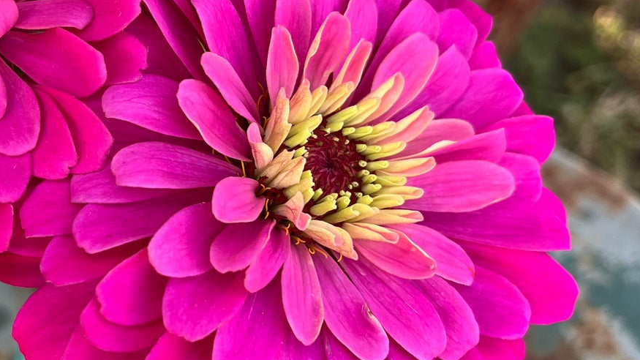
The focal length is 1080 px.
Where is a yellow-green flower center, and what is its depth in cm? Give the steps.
Location: (339, 165)
Opposite edges: (251, 142), (418, 187)
Size in pixels = √((418 − 251)² + (187 − 142)²) = 173 px
True size ≈ 3.3 cm
Distance from the camera = focal length × true size / size in pixels = 1080 × 3.3 / 173 = 20.6 cm
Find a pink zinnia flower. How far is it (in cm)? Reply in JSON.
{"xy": [303, 213], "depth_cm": 19.8}
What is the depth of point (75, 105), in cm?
19.0
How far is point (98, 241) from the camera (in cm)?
18.3
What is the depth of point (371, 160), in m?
0.21
